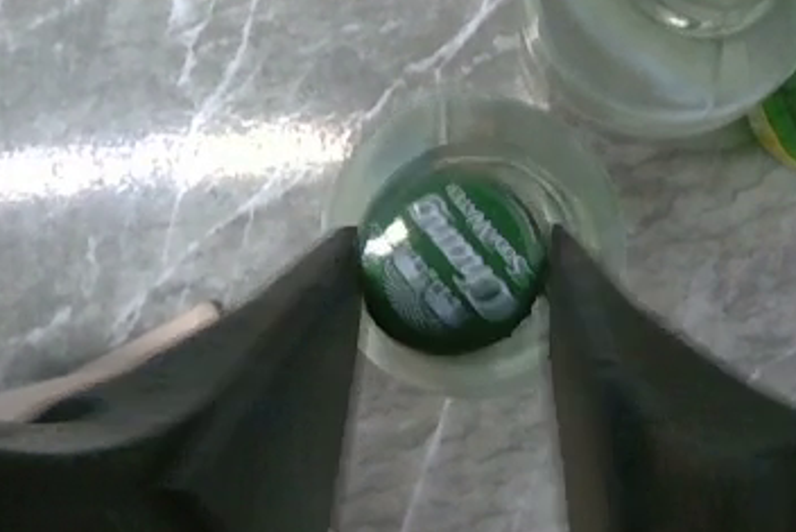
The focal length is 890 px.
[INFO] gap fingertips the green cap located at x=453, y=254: 2.7 centimetres
